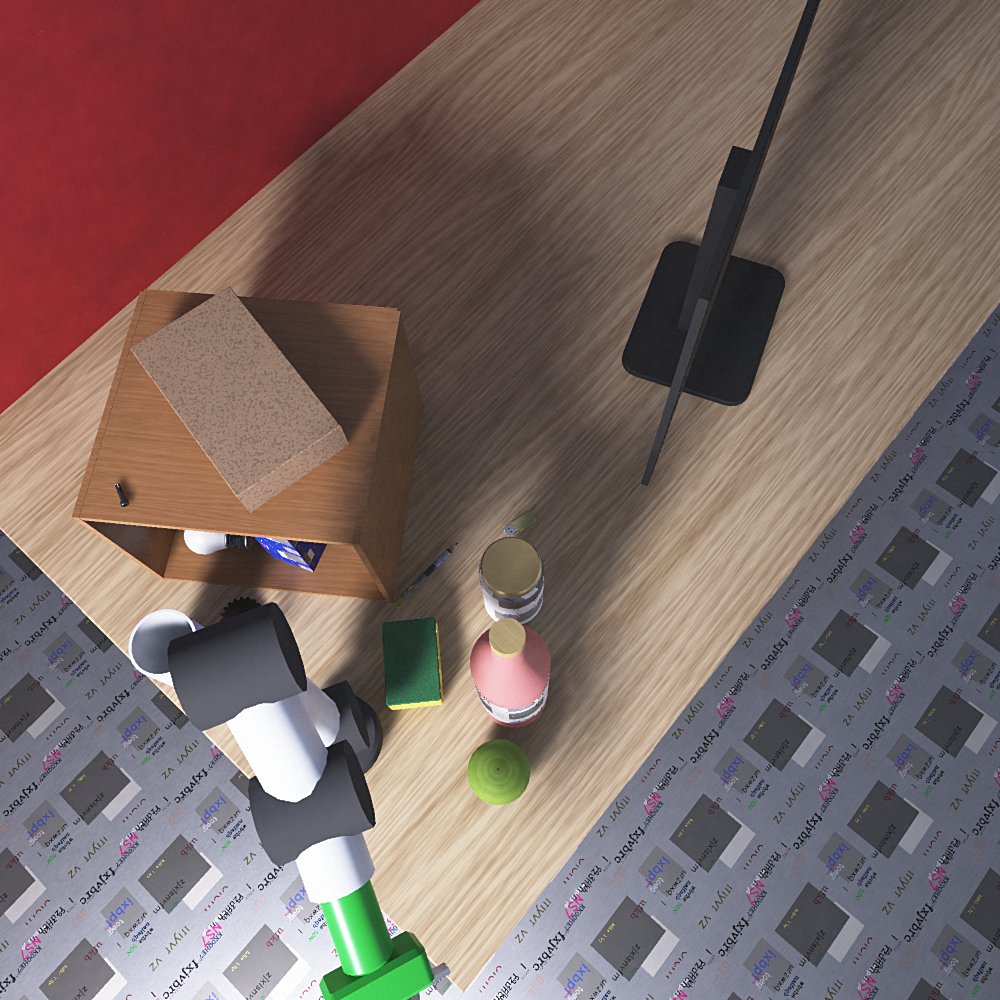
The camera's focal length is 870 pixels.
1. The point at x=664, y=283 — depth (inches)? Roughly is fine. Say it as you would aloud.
forty-six inches
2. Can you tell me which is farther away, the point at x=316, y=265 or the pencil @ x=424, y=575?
the point at x=316, y=265
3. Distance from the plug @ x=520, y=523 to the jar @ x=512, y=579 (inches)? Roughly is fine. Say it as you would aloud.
seven inches
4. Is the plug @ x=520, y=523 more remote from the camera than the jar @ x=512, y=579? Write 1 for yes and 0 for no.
1
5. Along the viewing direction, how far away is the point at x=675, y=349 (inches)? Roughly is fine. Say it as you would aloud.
forty-five inches
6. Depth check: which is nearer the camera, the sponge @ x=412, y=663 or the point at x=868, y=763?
the sponge @ x=412, y=663
